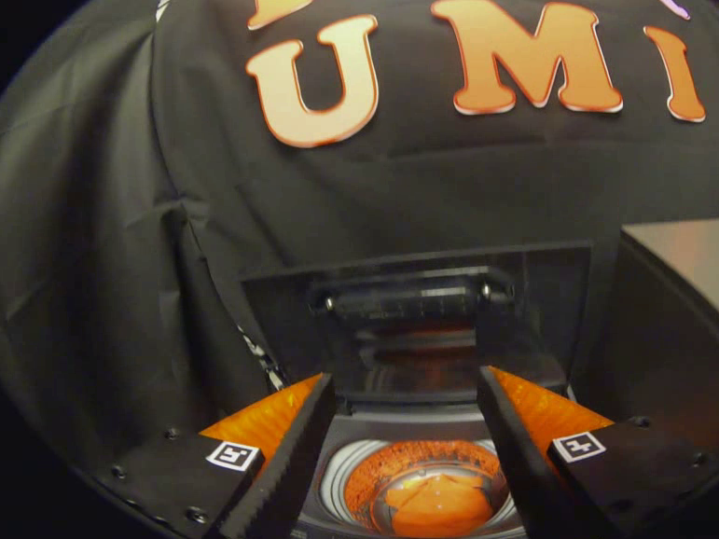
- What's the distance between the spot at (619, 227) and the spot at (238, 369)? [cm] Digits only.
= 116.1
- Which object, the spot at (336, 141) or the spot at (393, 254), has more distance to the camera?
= spot at (393, 254)
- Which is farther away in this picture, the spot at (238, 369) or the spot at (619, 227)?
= spot at (238, 369)
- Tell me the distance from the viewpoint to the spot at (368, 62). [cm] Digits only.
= 46.9
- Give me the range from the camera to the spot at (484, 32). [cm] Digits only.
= 35.9
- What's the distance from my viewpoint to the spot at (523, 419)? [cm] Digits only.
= 8.8
